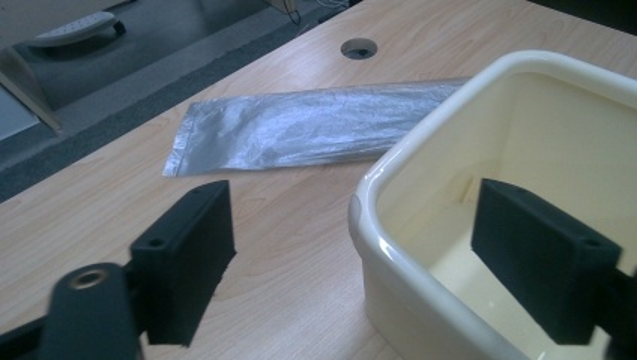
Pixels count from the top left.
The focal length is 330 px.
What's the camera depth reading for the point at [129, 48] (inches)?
60.7 inches.

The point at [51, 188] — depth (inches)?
13.3 inches.

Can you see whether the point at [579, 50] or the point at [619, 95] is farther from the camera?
The point at [579, 50].

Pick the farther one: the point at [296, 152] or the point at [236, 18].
The point at [236, 18].

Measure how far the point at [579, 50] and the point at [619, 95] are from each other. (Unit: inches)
12.6 inches.

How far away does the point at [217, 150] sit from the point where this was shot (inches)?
13.6 inches.

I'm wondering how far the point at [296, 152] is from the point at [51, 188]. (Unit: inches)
10.2 inches.

